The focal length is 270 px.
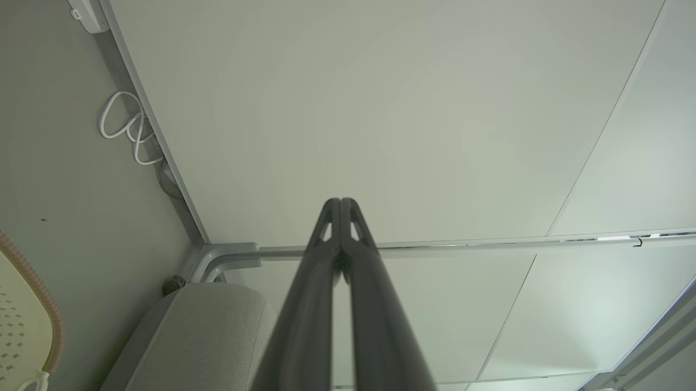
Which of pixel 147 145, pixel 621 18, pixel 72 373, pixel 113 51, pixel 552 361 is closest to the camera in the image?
pixel 72 373

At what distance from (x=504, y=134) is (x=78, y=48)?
1.008m

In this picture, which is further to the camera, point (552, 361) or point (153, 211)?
point (552, 361)

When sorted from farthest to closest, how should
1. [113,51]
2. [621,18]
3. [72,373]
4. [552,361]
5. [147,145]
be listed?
[552,361] → [147,145] → [113,51] → [621,18] → [72,373]

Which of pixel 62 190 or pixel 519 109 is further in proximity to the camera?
pixel 519 109

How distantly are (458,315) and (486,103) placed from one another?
88.4cm

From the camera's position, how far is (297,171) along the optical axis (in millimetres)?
755

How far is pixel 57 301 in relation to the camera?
0.470 metres

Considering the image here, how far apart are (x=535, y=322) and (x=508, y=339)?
0.542ft

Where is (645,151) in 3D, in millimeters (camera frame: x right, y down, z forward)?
(856, -99, 727)

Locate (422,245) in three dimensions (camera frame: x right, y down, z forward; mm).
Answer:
(256, 204, 913)

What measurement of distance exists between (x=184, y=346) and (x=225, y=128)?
1.650 ft

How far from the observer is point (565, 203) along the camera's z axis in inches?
32.56

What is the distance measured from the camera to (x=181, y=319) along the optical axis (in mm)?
593

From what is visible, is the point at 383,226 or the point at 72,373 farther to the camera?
the point at 383,226

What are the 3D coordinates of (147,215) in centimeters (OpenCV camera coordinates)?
(-55.6, 8.2, 72.6)

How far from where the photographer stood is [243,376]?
514 mm

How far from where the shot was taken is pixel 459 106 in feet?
2.155

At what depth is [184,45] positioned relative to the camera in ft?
1.878

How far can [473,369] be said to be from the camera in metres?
1.404

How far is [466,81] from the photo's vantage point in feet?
2.047

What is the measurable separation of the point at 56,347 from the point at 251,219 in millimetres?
544

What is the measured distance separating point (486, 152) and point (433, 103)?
0.215 meters
